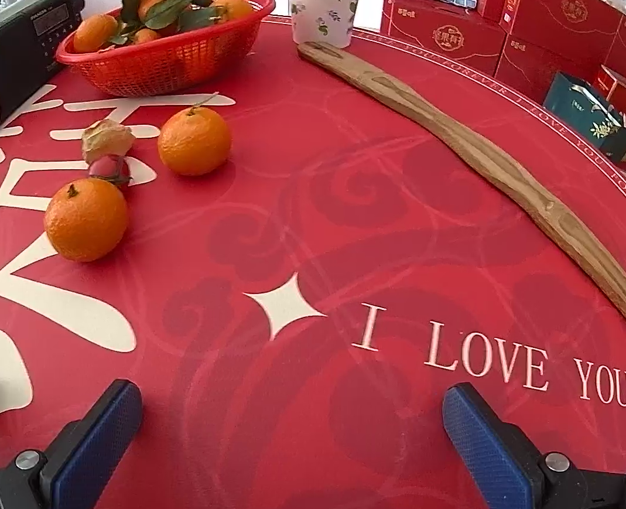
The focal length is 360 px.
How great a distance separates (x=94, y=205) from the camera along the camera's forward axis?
12.2 cm

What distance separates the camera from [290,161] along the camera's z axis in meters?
0.181

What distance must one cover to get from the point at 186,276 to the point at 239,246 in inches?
0.99

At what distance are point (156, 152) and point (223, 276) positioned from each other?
96 mm

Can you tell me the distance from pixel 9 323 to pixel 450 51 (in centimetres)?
135.1

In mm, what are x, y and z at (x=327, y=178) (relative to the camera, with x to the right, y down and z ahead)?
(7, -37, 175)

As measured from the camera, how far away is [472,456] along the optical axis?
83 millimetres

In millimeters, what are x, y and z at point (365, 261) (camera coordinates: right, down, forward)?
(21, 3, 146)

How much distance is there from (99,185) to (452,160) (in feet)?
0.594

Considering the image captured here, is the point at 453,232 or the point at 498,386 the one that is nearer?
the point at 498,386

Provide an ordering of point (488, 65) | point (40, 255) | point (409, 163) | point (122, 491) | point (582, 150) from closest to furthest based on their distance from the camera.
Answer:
1. point (122, 491)
2. point (40, 255)
3. point (409, 163)
4. point (582, 150)
5. point (488, 65)

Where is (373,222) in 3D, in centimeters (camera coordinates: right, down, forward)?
(2.7, -1.4, 15.9)

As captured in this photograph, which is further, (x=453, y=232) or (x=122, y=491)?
(x=453, y=232)

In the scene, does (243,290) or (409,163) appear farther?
(409,163)

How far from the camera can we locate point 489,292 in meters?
0.141

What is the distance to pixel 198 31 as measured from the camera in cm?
17.6

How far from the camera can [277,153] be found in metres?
0.185

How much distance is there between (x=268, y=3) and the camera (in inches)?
8.79

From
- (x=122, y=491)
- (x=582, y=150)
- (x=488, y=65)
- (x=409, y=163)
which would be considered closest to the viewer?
(x=122, y=491)

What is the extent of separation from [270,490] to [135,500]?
0.045m

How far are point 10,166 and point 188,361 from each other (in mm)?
207

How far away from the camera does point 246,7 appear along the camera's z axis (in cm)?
20.1

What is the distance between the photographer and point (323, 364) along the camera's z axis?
0.119 meters
